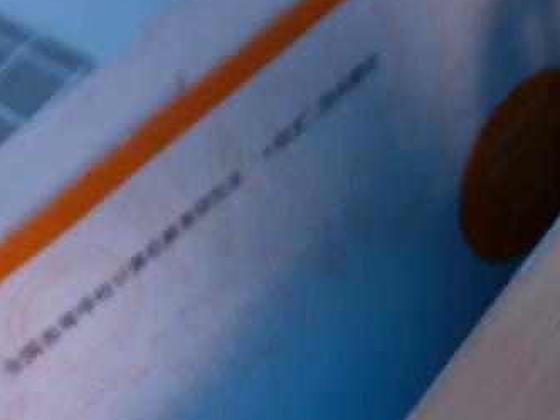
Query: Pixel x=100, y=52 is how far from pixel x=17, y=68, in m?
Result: 0.048
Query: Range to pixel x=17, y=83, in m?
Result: 0.615
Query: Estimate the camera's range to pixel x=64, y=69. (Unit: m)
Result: 0.613
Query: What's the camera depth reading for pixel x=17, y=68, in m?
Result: 0.622
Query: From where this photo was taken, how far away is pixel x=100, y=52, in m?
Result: 0.623
